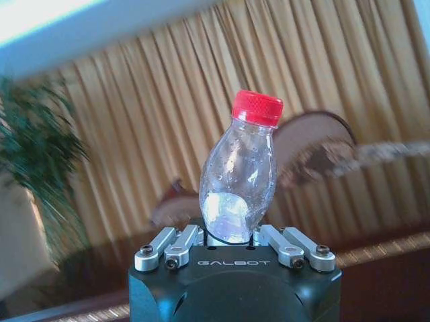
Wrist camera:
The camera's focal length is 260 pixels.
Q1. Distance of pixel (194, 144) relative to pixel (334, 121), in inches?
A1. approx 50.5 in

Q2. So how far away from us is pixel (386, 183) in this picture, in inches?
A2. It's about 93.4 in away.

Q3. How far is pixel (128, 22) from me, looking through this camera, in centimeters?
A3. 223.0 cm from the camera.

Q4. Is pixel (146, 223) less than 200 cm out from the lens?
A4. no

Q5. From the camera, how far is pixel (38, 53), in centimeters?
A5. Somewhere near 221.6 cm.

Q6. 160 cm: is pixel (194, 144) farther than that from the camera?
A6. yes

